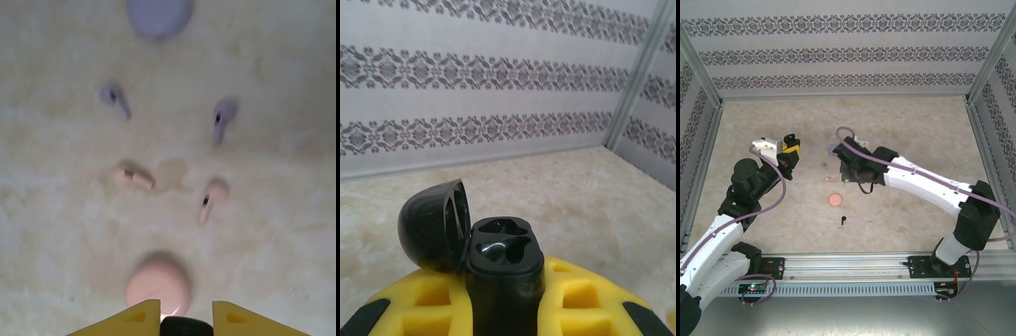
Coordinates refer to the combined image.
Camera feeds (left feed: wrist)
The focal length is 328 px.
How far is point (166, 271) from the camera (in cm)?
23.6
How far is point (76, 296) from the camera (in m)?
0.268
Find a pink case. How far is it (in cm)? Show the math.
Location: (158, 283)
Edges: (130, 279), (190, 294)
Size in pixels = √((190 - 130)² + (294 - 279)²) = 62 px
Real size ≈ 4.5 cm
Depth = focal length × real size / size in pixels = 328 × 4.5 / 62 = 23.8 cm
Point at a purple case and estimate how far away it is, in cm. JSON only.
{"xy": [159, 11], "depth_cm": 24.0}
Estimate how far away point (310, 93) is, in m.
0.233
